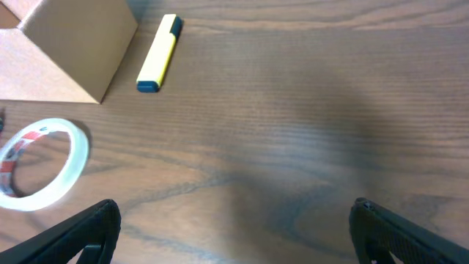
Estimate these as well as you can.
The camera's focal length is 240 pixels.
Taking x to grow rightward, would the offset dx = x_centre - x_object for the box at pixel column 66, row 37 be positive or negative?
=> Positive
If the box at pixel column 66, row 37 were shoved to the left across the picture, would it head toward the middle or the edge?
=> The edge
